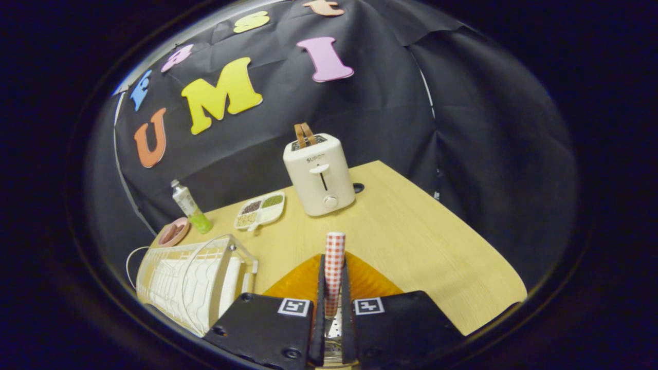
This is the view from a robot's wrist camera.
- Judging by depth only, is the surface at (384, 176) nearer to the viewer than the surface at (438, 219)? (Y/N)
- N
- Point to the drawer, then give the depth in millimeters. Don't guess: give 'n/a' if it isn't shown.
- n/a
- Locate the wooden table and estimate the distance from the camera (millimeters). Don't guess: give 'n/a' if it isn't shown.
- (411, 241), 232 mm
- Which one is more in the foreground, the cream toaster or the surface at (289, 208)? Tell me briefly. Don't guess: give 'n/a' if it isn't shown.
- The cream toaster, I think.
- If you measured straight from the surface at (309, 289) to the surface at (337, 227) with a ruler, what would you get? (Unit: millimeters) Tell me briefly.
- Roughly 232 mm in a straight line.
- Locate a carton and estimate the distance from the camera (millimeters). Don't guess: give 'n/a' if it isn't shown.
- n/a
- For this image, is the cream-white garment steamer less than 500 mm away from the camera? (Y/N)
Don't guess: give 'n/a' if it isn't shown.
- n/a
